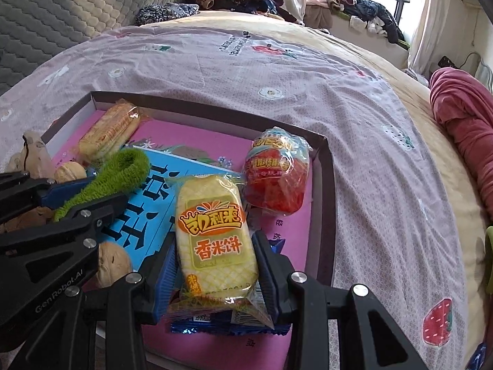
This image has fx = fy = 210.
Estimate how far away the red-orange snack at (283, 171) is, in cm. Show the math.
Real size ≈ 4.7 cm
Opposite edges: (244, 164), (307, 176)
Size in the image = sqrt((307 - 244)^2 + (176 - 164)^2) = 64 px
Distance from the camera = focal length * real size / size in the image = 210 * 4.7 / 64 = 15.4 cm
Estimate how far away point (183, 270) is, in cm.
9.5
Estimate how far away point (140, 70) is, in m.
0.320
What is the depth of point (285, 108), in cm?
25.8
